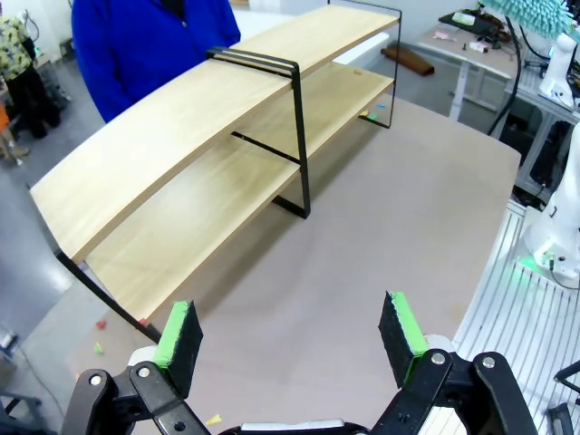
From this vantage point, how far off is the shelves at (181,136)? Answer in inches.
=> Depth: 16.1 in.
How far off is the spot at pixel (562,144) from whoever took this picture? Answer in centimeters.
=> The depth is 174.0 cm.
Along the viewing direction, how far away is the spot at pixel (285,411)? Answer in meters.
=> The spot at pixel (285,411) sits about 0.491 m away.
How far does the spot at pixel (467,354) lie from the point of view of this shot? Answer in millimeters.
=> The depth is 637 mm.
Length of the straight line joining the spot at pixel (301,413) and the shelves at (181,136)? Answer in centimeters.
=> That's roughly 46.9 cm.
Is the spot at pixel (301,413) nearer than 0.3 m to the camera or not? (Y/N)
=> N
